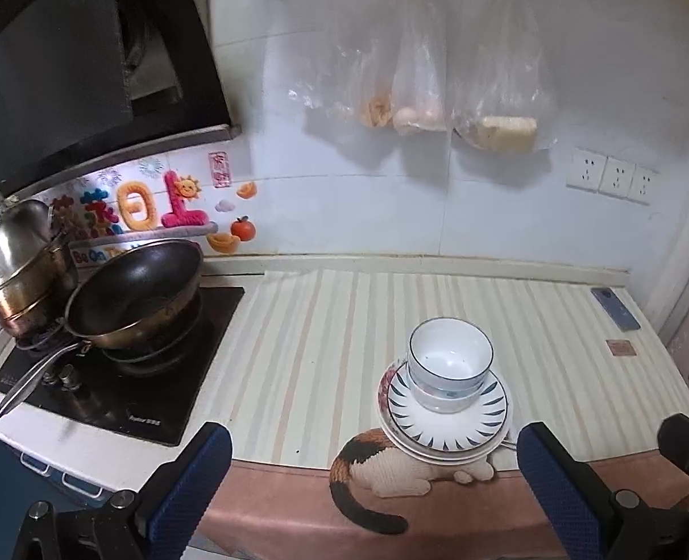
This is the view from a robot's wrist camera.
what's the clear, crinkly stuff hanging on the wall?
plastic bags
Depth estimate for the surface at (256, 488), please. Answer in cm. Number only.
40.6
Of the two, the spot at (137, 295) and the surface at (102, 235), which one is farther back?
surface at (102, 235)
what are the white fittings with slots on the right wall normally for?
They're for plugging in electrical appliances.
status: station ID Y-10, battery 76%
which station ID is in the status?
The station ID is Y-10.
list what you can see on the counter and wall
stove, pan, stacked bowls and plates, phone, striped mat, hanging bags, wall sockets, stickers
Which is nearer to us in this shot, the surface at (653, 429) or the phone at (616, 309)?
surface at (653, 429)
